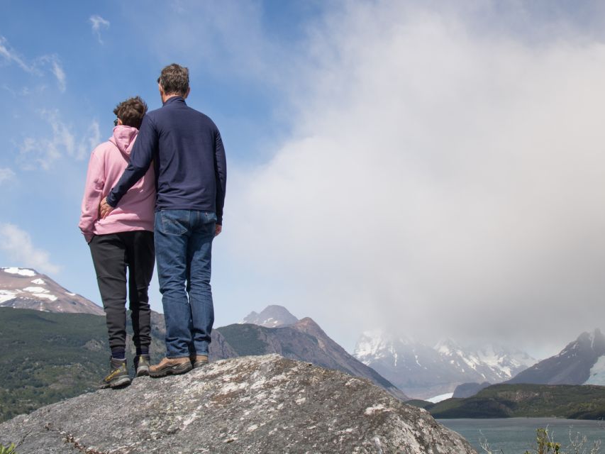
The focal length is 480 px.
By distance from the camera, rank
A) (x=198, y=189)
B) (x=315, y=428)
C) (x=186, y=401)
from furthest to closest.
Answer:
(x=198, y=189) > (x=186, y=401) > (x=315, y=428)

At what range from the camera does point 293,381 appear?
440cm

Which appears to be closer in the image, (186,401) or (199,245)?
(186,401)

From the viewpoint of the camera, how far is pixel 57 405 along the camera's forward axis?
207 inches

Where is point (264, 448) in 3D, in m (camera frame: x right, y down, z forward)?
(-0.28, 1.63, 3.58)

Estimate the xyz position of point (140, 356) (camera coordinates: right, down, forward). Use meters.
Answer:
(-1.95, 1.56, 5.89)

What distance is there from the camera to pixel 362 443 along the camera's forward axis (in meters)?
3.34

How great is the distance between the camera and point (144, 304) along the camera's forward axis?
6.29m

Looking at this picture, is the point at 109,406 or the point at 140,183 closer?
the point at 109,406

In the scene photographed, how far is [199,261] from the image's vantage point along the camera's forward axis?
5.84 meters

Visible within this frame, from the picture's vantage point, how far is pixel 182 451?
12.5 ft

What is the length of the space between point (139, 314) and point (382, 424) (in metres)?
3.88

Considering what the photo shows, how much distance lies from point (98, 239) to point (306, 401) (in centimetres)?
333

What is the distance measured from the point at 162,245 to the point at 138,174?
877mm

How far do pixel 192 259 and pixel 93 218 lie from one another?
1.27 m

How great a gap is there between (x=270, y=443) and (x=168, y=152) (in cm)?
354

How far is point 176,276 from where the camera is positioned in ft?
18.3

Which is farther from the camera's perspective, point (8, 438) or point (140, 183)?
point (140, 183)

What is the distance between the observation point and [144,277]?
20.3ft

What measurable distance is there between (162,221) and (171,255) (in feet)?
1.32

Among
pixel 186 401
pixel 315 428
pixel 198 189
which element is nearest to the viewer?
pixel 315 428

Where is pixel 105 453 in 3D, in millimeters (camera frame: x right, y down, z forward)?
(-1623, 1867, 4038)

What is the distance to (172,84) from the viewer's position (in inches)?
245
